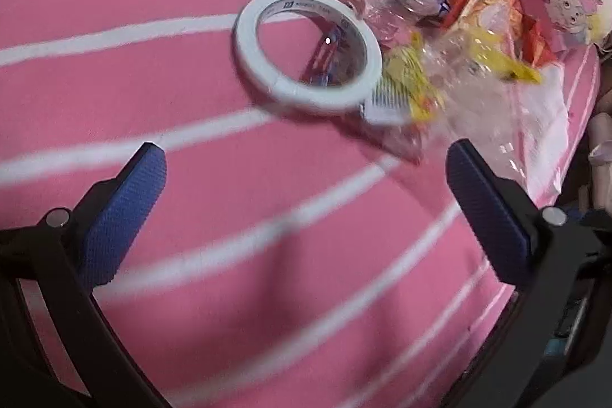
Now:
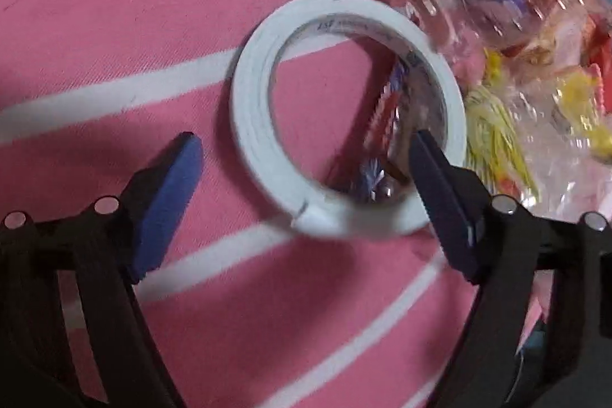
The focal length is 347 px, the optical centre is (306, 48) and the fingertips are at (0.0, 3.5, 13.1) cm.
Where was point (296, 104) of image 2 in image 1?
[274, 45]
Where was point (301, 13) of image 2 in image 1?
out of view
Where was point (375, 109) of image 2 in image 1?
[320, 50]
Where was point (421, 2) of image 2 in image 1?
out of view
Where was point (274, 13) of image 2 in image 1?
out of view
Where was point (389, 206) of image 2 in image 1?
[329, 92]
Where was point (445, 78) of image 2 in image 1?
[366, 34]
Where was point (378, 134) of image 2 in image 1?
[321, 62]
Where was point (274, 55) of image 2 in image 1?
[258, 15]
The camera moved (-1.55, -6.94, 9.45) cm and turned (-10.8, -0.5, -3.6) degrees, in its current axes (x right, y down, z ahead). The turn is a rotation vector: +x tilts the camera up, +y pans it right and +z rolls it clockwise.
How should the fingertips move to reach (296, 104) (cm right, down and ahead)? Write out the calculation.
Match in image 1: (274, 45)
Lens distortion: small
With the camera's turn undone = (274, 45) rotated by (10.8, 0.5, 3.6) degrees = (279, -23)
Disparity in y = -23 - 104 = -127 px
Pixels from centre = -23 - 48 = -71 px
Depth = (focal length × move down - pixels from centre × move ahead) / disparity = (347 × (-6.94) - (-71) × 9.45) / (-127) = (-2408.18 - (-670.95)) / (-127) = -1737.23 / (-127) = 13.7 cm
Right of the camera = (x - centre x) × depth / focal length = (296 - 306) × 13.7 / 347 = -0.4 cm
Down from the camera = (y - centre y) × depth / focal length = (104 - 48) × 13.7 / 347 = 2.2 cm
From the fingertips = (right, down, depth) - fingertips = (-0.4, 2.2, 13.7) - (0.0, 3.5, 13.1) = (-0.4, -1.3, 0.6) cm
Between the fingers? maybe
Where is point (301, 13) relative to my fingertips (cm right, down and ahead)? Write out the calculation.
Match in image 1: out of view, so can't triangulate
Depth ≈ 13.8 cm
Right of the camera = (x - centre x) × depth / focal length = (301 - 306) × 13.8 / 347 = -0.2 cm
Down from the camera = (y - centre y) × depth / focal length = (13 - 48) × 13.8 / 347 = -1.4 cm
From the fingertips = (right, down, depth) - fingertips = (-0.2, -1.4, 13.8) - (0.0, 3.5, 13.1) = (-0.2, -4.9, 0.7) cm
Between the fingers? no
